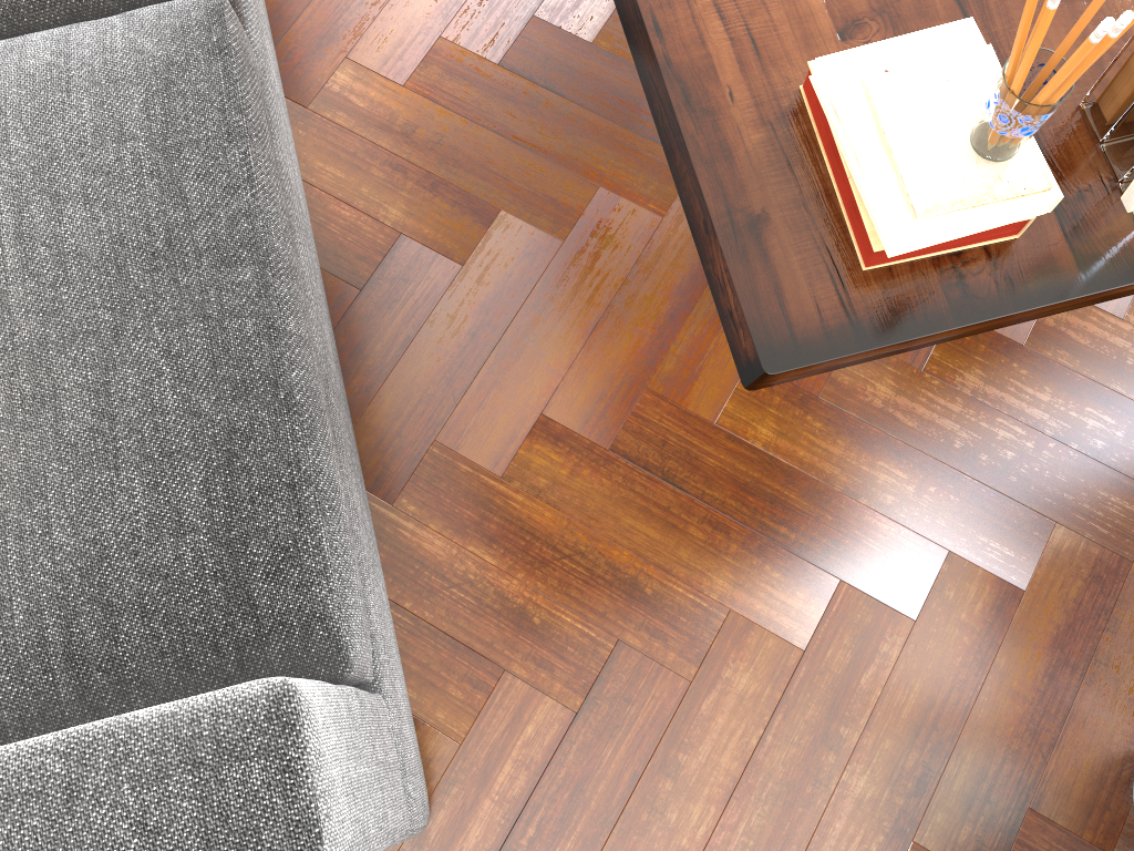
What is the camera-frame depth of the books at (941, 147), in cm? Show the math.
Edge pixels: (926, 53), (986, 205)
Real span across the line of sight ≈ 15.1 cm
Apparent span = √((986 - 926)² + (205 - 53)²) = 163 px
Focal length ≈ 980 px
Depth = focal length × real span / apparent span = 980 × 15.1 / 163 = 90.8 cm
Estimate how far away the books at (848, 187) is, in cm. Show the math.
Edge pixels: (800, 86), (1024, 231)
Real span across the line of sight ≈ 26.3 cm
Apparent span = √((1024 - 800)² + (231 - 86)²) = 267 px
Depth = focal length × real span / apparent span = 980 × 26.3 / 267 = 96.5 cm
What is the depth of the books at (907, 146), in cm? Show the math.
Edge pixels: (896, 36), (970, 236)
Real span across the line of sight ≈ 20.2 cm
Apparent span = √((970 - 896)² + (236 - 36)²) = 213 px
Depth = focal length × real span / apparent span = 980 × 20.2 / 213 = 92.9 cm
